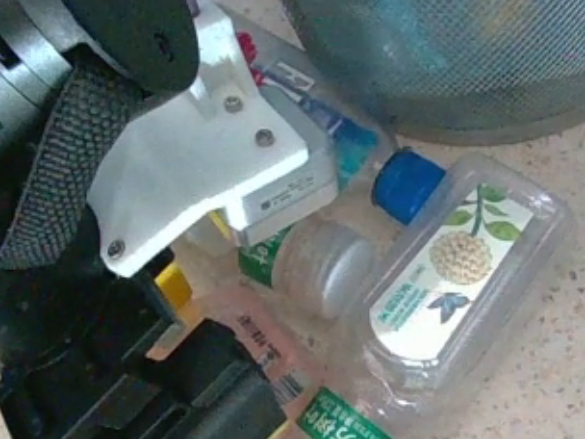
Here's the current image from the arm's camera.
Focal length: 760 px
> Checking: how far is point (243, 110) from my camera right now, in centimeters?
22.7 centimeters
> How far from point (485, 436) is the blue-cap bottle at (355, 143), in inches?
5.8 inches
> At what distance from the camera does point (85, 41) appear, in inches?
5.3 inches
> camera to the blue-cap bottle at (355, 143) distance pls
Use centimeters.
36.2 centimeters
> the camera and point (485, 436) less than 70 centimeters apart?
yep
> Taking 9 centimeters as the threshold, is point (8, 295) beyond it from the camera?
yep
